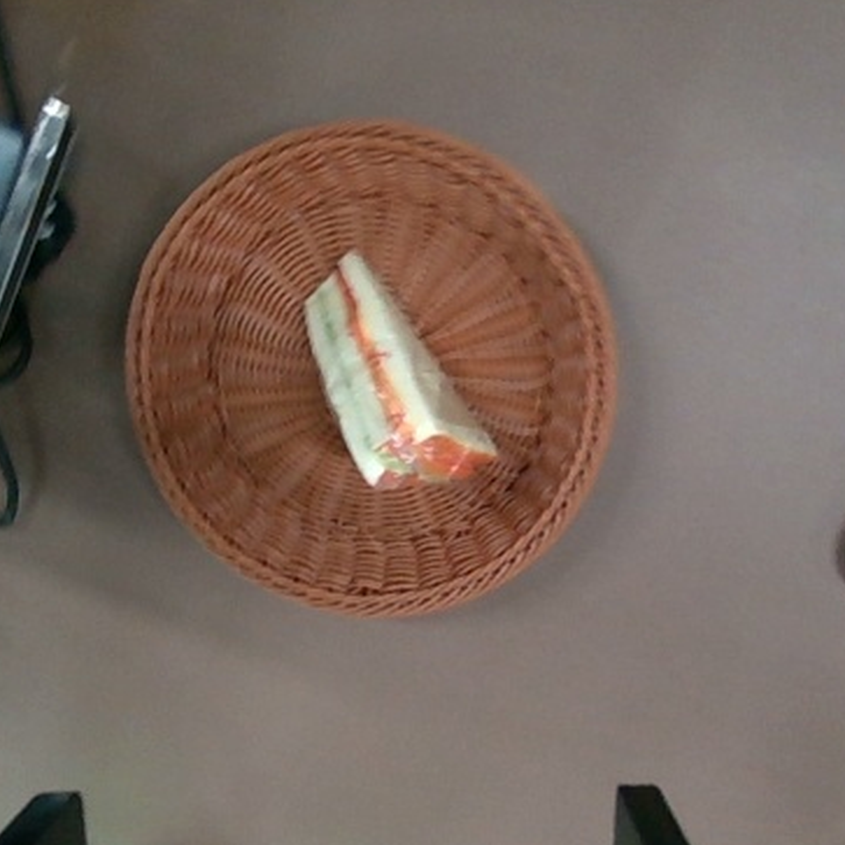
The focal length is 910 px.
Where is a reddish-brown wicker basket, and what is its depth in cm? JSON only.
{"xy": [492, 278], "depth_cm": 55.5}
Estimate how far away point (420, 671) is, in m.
0.646
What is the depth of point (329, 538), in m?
0.600
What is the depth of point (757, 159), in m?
0.540
